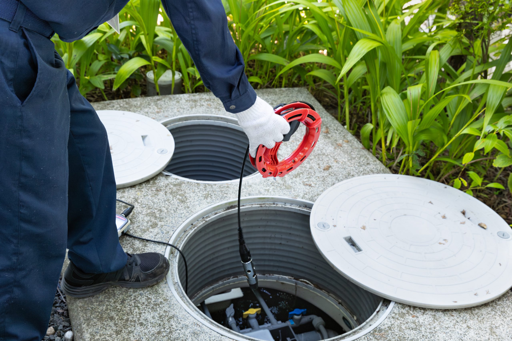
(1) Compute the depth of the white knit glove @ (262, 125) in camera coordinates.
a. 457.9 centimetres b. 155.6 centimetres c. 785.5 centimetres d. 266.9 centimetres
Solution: b.
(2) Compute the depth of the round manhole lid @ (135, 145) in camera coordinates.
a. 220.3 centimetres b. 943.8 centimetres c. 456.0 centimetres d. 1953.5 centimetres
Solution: a.
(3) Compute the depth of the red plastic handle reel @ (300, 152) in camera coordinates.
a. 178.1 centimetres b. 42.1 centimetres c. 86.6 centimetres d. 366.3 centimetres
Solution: a.
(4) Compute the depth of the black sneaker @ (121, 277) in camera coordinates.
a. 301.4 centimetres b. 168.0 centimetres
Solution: b.
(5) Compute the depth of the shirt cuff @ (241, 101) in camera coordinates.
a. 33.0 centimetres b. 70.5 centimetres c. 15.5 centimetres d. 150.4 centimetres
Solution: d.
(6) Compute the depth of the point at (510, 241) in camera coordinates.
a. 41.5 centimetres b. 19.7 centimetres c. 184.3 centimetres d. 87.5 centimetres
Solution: c.
